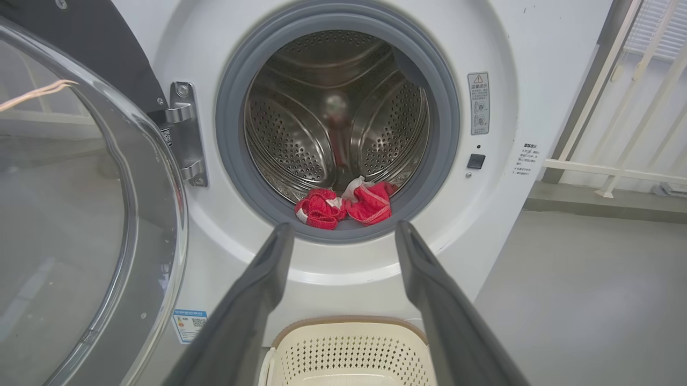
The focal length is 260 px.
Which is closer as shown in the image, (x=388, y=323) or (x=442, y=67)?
(x=442, y=67)

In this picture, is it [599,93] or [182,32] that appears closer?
[182,32]

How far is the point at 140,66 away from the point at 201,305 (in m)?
0.408

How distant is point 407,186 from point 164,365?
57.8 centimetres

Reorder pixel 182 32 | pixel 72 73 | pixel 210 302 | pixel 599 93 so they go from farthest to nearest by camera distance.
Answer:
1. pixel 599 93
2. pixel 210 302
3. pixel 182 32
4. pixel 72 73

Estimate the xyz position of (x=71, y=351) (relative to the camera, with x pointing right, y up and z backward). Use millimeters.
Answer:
(-222, -135, -199)

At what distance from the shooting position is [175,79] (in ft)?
0.998

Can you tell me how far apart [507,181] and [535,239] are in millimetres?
873

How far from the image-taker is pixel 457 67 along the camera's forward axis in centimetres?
31.8

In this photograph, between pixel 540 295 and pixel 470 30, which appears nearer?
pixel 470 30

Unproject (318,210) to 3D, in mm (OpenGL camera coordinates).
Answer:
(-42, -41, -448)

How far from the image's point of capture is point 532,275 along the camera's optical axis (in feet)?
2.761

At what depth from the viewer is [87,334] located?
212 millimetres

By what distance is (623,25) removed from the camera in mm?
950

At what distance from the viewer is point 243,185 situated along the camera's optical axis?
382mm

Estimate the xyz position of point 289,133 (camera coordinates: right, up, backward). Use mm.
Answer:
(-142, 143, -697)

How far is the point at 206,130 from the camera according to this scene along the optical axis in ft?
1.111

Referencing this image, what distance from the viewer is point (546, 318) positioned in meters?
0.688

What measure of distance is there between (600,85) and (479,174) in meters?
1.208

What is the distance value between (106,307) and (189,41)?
285mm

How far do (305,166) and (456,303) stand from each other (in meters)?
0.677

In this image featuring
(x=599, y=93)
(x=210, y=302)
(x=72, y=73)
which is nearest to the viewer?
(x=72, y=73)

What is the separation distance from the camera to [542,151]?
35.8 cm
